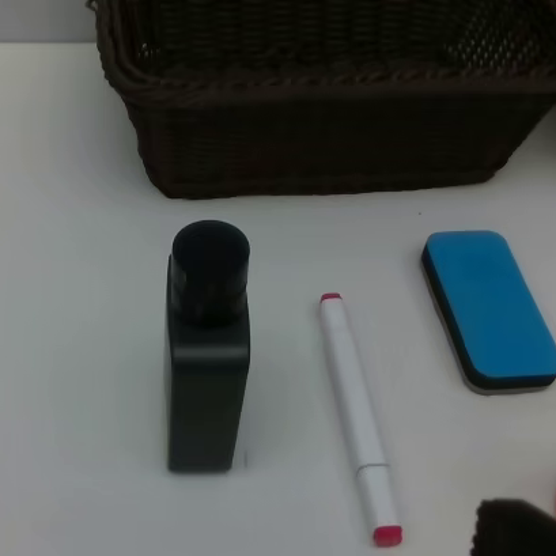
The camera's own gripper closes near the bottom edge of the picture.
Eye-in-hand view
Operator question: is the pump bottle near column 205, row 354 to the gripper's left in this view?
No.

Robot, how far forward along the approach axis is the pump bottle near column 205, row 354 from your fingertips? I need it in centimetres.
Still 21.3 centimetres.

